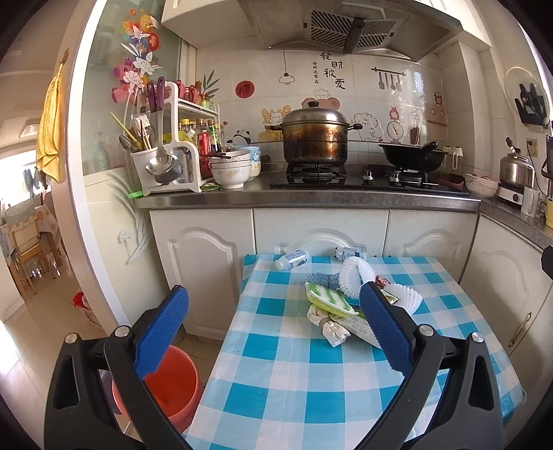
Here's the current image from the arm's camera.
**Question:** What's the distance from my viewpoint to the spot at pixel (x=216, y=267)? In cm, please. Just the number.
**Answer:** 72.2

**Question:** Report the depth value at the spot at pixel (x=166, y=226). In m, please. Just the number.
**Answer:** 0.697

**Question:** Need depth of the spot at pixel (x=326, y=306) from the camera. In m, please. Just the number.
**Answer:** 0.337

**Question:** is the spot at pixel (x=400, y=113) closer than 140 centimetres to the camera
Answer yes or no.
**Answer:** Yes

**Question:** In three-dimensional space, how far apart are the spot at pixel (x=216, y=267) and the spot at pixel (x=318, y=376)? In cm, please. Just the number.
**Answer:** 53.8

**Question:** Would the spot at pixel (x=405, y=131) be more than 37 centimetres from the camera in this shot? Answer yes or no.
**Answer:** Yes

